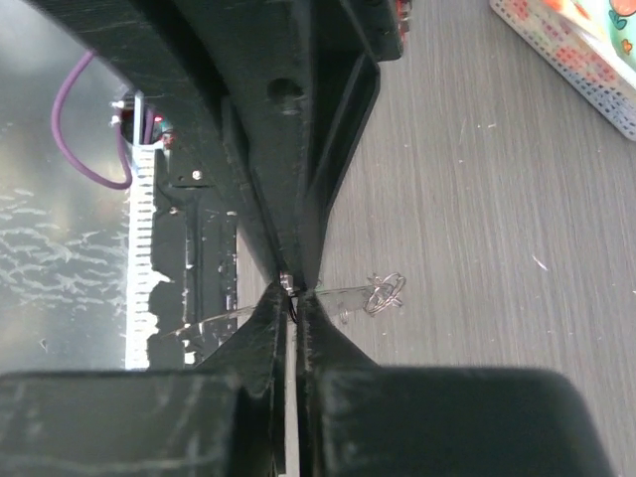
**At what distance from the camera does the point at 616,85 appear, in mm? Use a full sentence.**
In camera coordinates, the point at 616,85 has a depth of 513 millimetres.

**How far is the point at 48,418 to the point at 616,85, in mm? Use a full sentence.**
The direct distance between the point at 48,418 and the point at 616,85 works out to 637 millimetres.

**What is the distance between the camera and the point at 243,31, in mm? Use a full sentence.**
The camera sees the point at 243,31 at a depth of 78 millimetres.

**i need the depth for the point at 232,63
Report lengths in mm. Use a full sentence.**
The estimated depth of the point at 232,63 from the camera is 85 millimetres.

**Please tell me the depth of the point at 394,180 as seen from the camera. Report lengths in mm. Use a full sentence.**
Seen from the camera, the point at 394,180 lies at a depth of 548 millimetres.

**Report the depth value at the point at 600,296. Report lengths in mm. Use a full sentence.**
From where the picture was taken, the point at 600,296 is about 539 millimetres away.

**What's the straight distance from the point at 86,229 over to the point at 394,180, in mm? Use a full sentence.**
From the point at 86,229 to the point at 394,180 it is 382 millimetres.

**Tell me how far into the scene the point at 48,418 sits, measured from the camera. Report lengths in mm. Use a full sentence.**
The camera sees the point at 48,418 at a depth of 31 millimetres.

